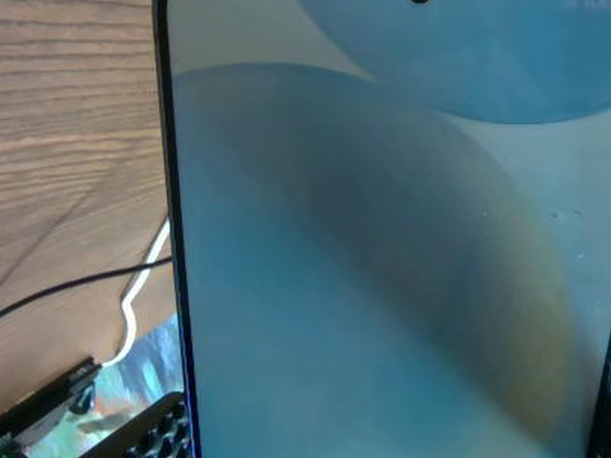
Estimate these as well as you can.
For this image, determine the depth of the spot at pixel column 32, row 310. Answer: 43.0 cm.
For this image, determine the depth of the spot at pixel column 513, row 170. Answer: 7.2 cm.
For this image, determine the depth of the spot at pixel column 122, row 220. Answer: 44.4 cm.
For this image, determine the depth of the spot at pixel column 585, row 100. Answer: 6.7 cm.
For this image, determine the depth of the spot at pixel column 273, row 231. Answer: 8.1 cm.
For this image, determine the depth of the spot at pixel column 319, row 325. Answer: 8.4 cm.
